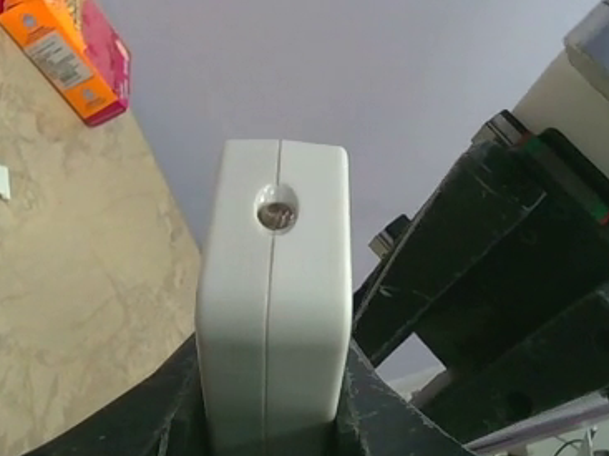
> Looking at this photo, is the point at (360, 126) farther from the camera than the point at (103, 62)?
Yes.
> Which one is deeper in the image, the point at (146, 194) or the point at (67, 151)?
The point at (146, 194).
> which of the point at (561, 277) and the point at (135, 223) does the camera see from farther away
The point at (135, 223).
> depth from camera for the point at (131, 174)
Approximately 676 mm.
